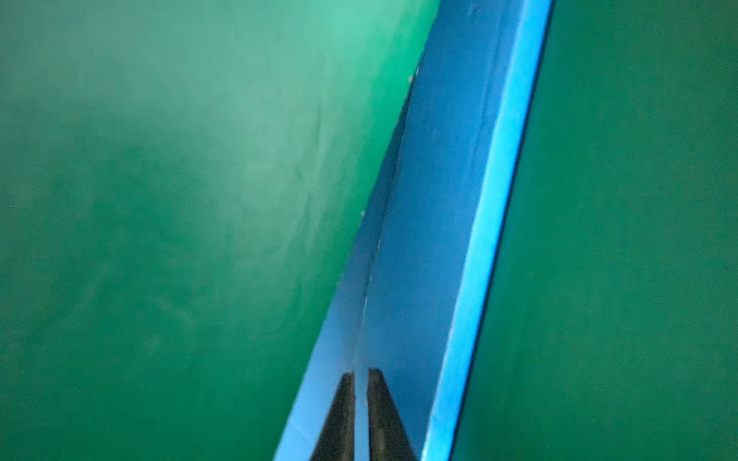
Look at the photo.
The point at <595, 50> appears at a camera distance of 68 millimetres.
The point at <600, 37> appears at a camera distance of 67 millimetres.
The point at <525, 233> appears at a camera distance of 82 millimetres.
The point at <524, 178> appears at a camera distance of 83 millimetres.
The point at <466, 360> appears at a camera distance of 90 millimetres.
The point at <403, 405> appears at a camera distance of 96 millimetres.
